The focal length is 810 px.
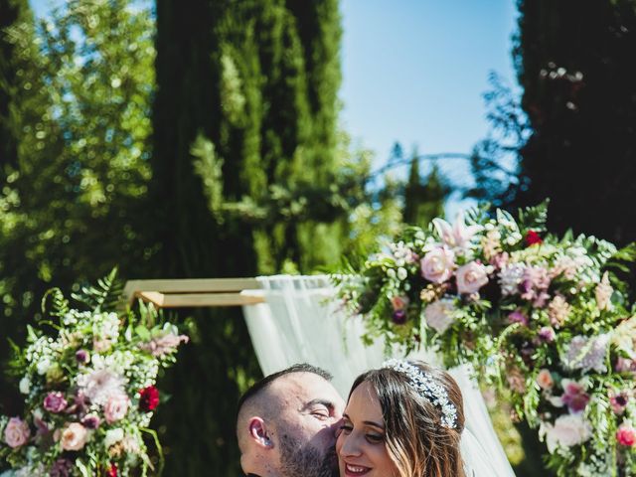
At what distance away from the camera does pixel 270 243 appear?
6.76 m

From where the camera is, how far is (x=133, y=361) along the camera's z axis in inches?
150

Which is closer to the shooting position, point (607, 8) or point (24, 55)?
point (607, 8)

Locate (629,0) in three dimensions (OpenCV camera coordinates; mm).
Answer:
(1760, -1344, 4594)

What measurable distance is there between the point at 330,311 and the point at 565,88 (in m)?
1.91

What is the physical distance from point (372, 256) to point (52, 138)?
5577 millimetres

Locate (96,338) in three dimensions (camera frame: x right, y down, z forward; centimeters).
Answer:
(-103, 46, 377)

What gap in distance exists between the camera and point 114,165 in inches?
332

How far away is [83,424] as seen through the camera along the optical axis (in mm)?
3645

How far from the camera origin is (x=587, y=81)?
4715mm

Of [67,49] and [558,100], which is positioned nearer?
[558,100]

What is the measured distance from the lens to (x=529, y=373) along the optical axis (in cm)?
358

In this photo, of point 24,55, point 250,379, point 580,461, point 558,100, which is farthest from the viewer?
point 24,55

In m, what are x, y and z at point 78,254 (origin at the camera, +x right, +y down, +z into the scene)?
(-2.27, 0.16, 7.69)

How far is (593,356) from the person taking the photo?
349cm

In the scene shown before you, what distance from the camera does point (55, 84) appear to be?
866 centimetres

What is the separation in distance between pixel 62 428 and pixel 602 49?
11.7 ft

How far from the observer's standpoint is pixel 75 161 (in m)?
8.36

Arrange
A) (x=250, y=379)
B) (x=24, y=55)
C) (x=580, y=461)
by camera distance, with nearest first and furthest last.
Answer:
1. (x=580, y=461)
2. (x=250, y=379)
3. (x=24, y=55)

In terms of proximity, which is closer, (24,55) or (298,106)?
(298,106)

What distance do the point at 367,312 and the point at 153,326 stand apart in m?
1.10

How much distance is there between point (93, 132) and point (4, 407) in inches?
197

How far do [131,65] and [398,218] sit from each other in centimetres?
341
